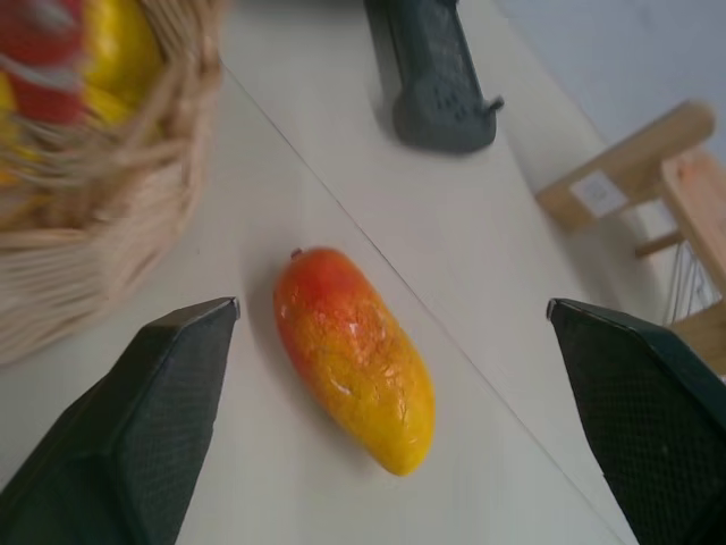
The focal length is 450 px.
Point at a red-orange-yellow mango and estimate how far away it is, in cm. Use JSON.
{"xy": [353, 358], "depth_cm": 20.4}
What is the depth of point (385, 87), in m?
0.375
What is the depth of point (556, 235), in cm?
41.9
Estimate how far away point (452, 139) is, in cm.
37.2
